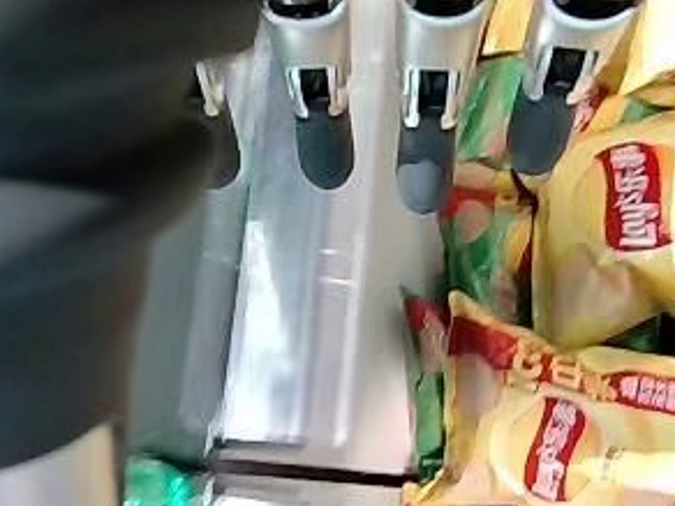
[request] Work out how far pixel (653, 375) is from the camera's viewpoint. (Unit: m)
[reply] 0.399
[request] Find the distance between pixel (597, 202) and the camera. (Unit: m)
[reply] 0.439
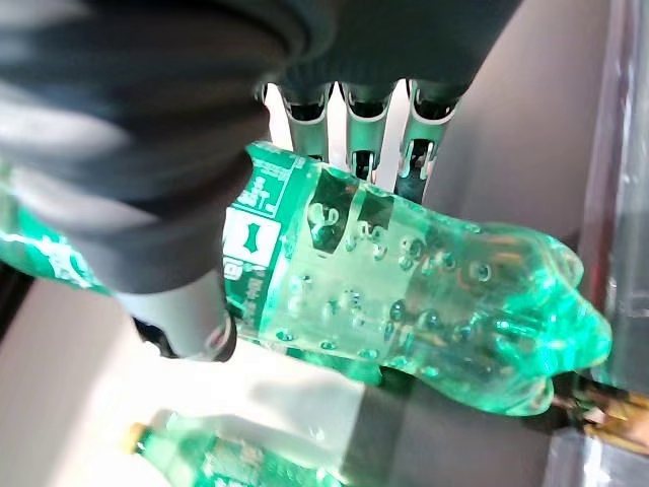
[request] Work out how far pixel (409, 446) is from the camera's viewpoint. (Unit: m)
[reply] 0.166
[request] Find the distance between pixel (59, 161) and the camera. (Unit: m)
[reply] 0.046
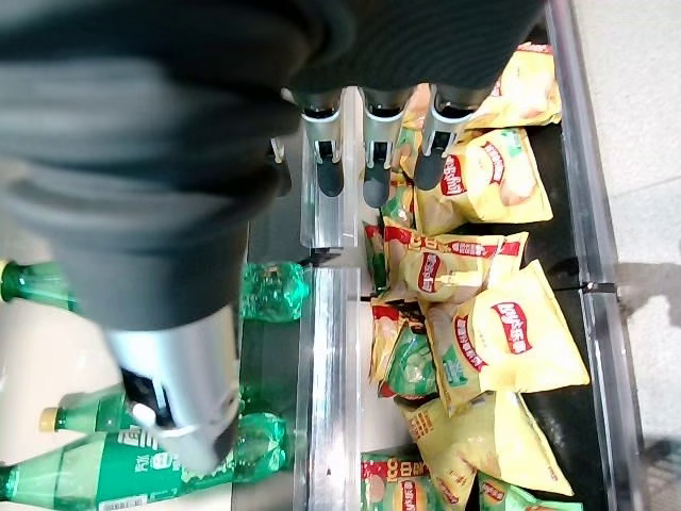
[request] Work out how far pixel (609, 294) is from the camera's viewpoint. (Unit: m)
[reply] 0.397
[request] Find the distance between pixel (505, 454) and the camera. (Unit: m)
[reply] 0.398
